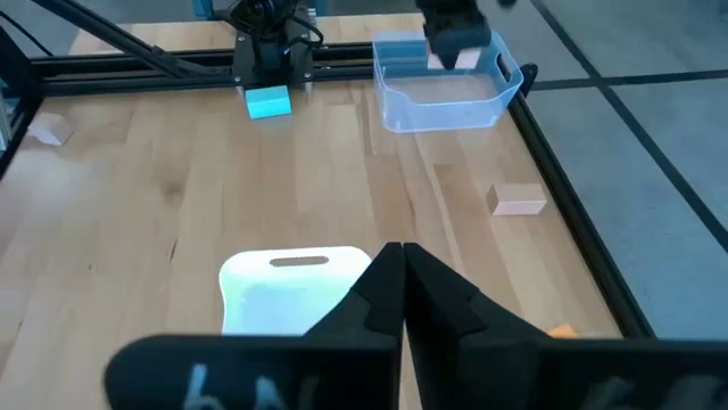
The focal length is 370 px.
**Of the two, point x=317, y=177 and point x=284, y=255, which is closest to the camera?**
point x=284, y=255

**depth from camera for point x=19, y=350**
36.6 centimeters

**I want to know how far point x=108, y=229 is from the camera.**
44.4 centimeters

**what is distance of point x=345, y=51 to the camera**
62.8 centimeters

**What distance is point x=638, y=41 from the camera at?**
237.1 centimeters

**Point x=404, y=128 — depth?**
54.4 centimeters

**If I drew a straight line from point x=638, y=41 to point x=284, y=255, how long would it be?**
297.6 centimeters

